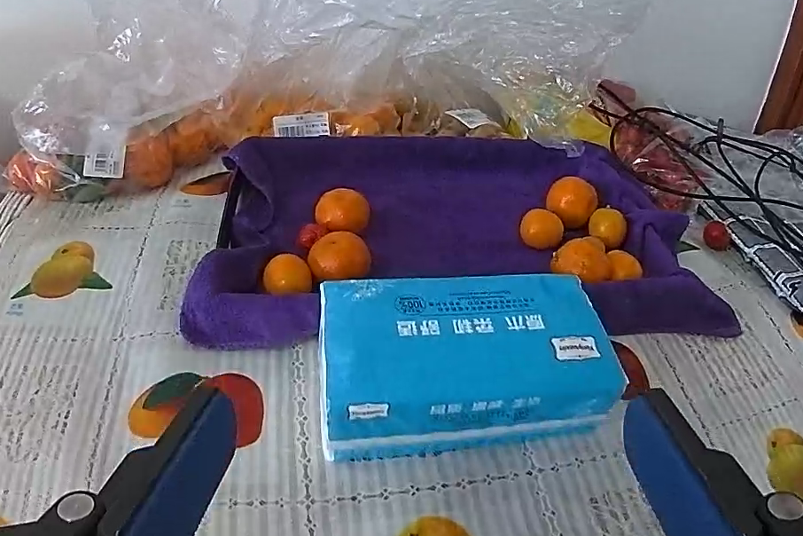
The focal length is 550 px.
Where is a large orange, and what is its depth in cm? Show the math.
Position in the image: (339, 256)
Edge pixels: (307, 255), (370, 255)
Apparent size = 370 − 307 = 63 px
Actual size ≈ 4.1 cm
Distance = focal length × actual size / apparent size = 550 × 4.1 / 63 = 35.8 cm
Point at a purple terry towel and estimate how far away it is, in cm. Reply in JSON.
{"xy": [447, 201], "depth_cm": 47.0}
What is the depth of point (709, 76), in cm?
65.2
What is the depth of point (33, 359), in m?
0.29
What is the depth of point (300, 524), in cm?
24.1
